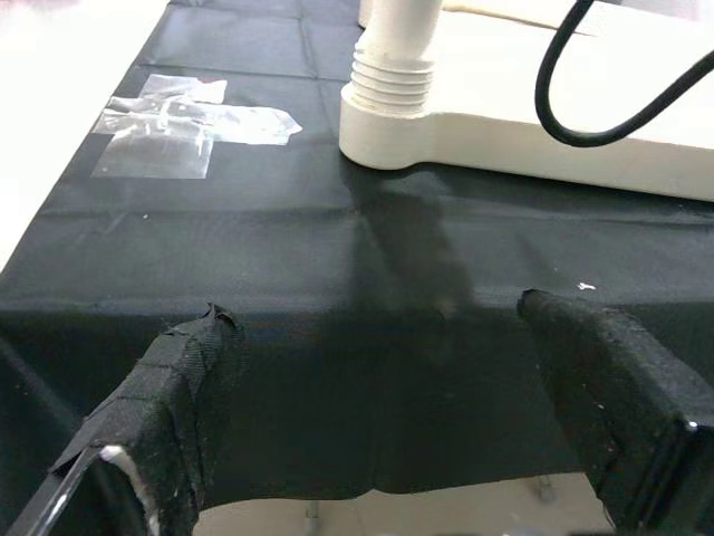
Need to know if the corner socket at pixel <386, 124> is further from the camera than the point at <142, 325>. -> Yep.
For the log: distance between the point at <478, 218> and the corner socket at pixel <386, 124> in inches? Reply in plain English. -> Just about 3.1 in.
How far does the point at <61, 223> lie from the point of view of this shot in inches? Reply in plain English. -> It's about 8.3 in away.
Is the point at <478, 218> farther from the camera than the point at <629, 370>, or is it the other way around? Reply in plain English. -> The point at <478, 218> is more distant.
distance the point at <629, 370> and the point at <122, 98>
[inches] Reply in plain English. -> My estimate is 13.8 in.
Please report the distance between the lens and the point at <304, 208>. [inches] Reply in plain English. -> Approximately 9.6 in.
